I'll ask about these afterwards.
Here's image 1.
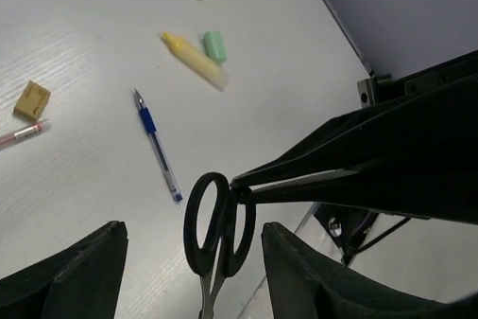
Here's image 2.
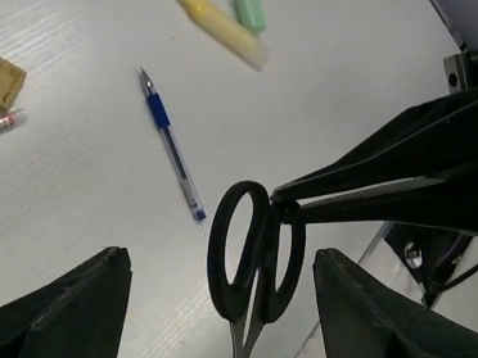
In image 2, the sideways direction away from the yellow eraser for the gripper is right.
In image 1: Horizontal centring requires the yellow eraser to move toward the right.
